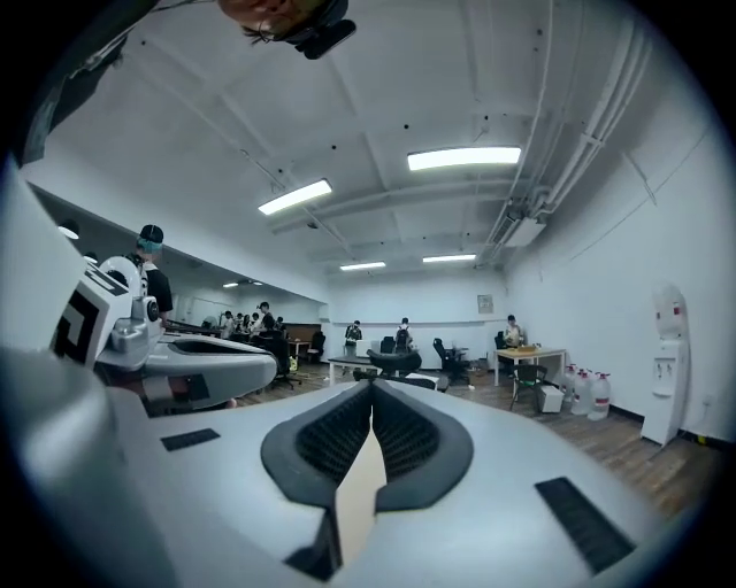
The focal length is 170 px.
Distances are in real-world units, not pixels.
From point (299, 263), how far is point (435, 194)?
12.257 feet

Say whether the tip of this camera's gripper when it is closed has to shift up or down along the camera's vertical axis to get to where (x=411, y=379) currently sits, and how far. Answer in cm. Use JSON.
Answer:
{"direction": "down", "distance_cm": 41.1}

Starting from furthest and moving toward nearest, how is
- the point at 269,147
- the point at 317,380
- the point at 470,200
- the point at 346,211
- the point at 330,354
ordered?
the point at 330,354
the point at 317,380
the point at 346,211
the point at 470,200
the point at 269,147

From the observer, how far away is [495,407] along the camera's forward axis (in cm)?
201.6

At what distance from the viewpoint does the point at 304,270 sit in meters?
4.750

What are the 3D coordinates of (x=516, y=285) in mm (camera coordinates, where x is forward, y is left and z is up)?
(3747, -3772, 288)

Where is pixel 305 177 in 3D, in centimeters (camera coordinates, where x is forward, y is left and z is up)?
(260.5, 116.5, 209.9)

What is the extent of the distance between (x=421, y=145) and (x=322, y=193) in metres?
1.614

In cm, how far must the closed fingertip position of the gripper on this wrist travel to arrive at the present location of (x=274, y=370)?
8.1

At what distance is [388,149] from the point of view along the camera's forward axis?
6.988 feet

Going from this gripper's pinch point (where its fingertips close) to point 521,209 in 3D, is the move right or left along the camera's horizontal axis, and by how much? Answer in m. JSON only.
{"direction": "right", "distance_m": 2.604}

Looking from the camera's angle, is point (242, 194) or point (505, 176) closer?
point (505, 176)

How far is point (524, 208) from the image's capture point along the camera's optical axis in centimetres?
222.4

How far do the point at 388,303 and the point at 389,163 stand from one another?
384.0 cm

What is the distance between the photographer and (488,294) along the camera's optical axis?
4.571 m

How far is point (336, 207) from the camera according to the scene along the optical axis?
3110 mm

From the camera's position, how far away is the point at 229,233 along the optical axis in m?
2.658

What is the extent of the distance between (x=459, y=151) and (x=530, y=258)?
322.6cm

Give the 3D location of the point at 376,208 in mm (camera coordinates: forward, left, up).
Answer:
(2977, -93, 1611)

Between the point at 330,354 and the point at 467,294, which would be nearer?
the point at 467,294

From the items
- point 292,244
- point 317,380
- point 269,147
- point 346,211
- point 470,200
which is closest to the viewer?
point 269,147

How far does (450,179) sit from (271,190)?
3.153 metres

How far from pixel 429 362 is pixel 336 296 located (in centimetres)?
363.6

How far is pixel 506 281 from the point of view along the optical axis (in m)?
4.346

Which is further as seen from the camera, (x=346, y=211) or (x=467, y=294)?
(x=467, y=294)

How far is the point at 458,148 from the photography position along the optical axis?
1.323 metres

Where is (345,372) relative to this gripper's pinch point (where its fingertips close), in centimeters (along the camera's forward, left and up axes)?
(441.6, 70.6, -204.4)
